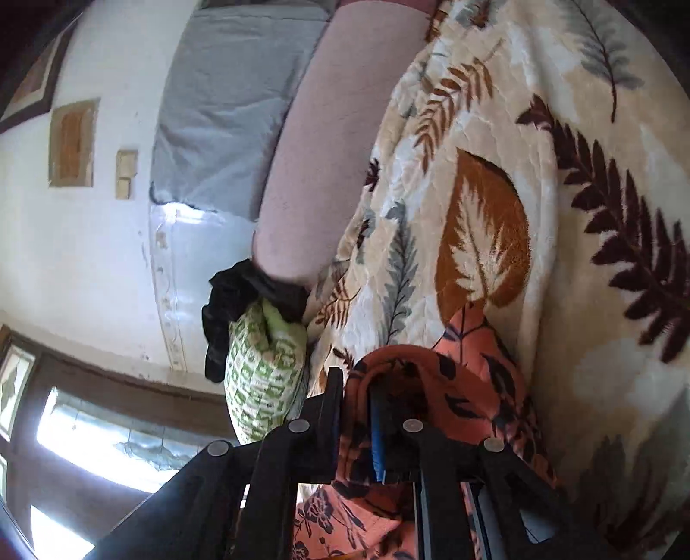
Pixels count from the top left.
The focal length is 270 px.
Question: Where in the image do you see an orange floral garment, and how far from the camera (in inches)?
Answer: (x=466, y=379), 4.8 inches

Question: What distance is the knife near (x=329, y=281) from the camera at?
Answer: I don't see a knife.

